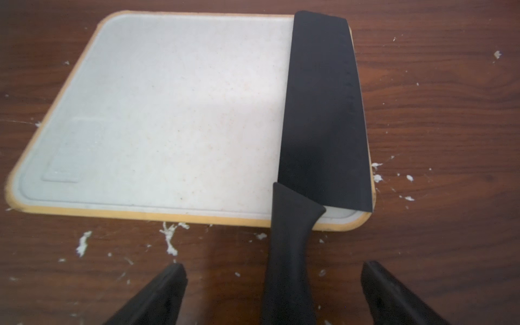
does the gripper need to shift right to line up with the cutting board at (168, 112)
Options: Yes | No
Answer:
No
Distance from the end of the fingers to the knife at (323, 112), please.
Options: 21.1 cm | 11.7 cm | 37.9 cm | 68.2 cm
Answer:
11.7 cm
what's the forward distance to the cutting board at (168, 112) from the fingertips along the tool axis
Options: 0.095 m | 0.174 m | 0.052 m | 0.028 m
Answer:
0.095 m
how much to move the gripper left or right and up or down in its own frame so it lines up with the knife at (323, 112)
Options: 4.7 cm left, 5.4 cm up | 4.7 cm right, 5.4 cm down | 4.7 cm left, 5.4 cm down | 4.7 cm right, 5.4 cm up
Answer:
4.7 cm right, 5.4 cm up
